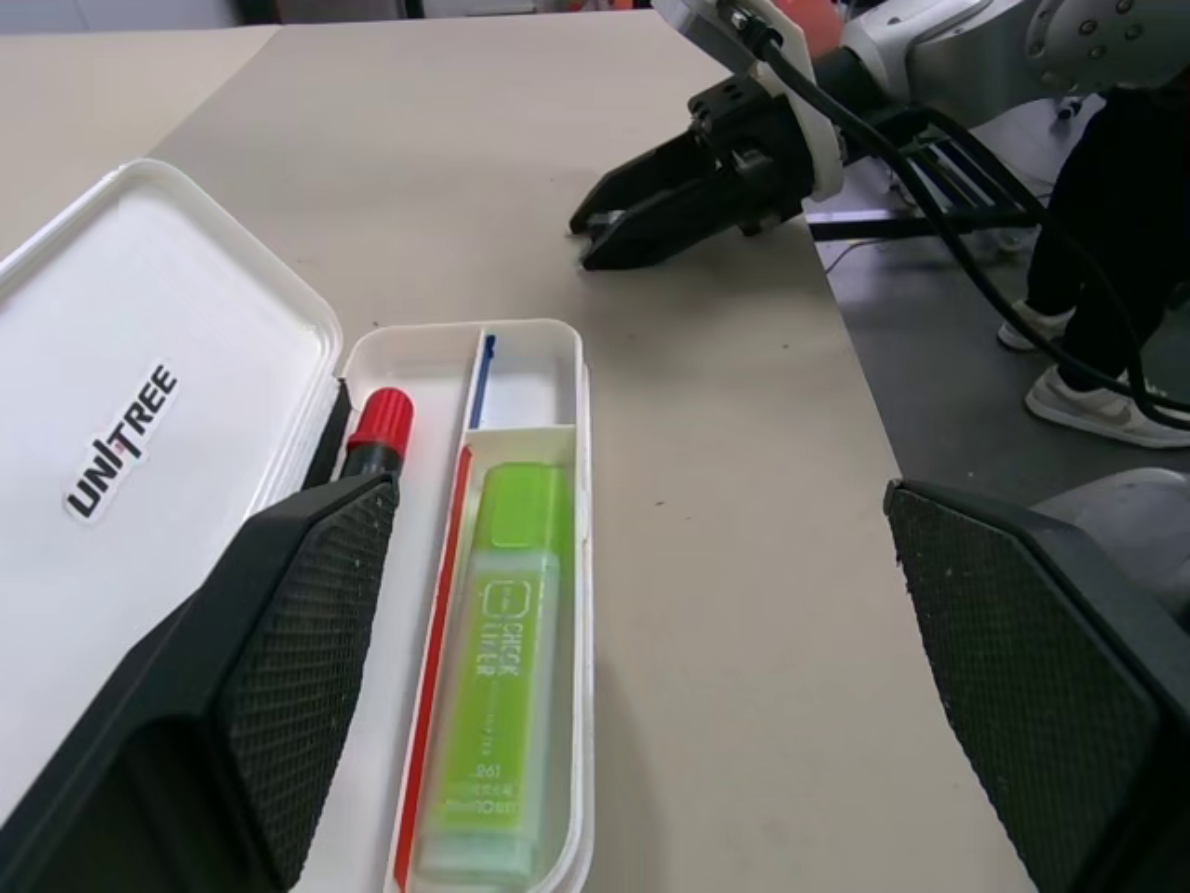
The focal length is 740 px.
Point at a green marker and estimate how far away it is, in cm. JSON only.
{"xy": [480, 838], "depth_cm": 15.6}
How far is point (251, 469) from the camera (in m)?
0.222
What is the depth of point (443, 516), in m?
0.233
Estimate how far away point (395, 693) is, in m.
0.191
